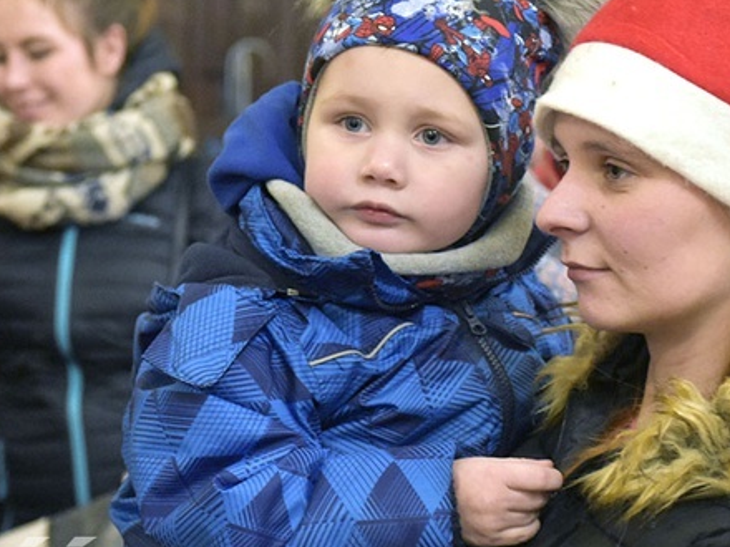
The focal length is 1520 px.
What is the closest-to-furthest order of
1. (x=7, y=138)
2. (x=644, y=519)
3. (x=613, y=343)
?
(x=644, y=519) → (x=613, y=343) → (x=7, y=138)

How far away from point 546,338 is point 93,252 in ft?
3.92

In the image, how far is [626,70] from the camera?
4.62ft

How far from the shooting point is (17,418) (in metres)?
2.75

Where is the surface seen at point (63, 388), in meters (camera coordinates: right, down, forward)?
(-0.53, 0.20, 2.70)

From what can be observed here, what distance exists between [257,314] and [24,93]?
4.75 feet

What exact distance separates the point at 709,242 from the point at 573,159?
6.0 inches

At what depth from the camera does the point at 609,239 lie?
1413 mm

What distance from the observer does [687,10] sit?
4.56ft

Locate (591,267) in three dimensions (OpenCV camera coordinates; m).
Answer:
(0.22, -0.01, 1.44)

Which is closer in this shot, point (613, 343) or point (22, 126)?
point (613, 343)

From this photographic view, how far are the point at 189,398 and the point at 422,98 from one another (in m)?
0.40

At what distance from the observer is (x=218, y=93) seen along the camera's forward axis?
6.84 m

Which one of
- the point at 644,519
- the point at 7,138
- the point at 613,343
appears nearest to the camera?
the point at 644,519

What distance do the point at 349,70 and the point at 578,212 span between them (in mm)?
350

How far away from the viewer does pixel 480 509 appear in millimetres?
1439

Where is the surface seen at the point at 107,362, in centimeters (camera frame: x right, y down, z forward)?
(-45, 16, 269)

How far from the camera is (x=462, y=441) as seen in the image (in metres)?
1.60

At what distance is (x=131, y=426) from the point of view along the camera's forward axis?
5.24 ft

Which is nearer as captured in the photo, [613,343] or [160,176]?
[613,343]

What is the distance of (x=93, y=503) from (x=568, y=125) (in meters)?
1.36

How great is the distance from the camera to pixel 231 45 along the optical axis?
22.1ft

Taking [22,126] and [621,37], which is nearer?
[621,37]
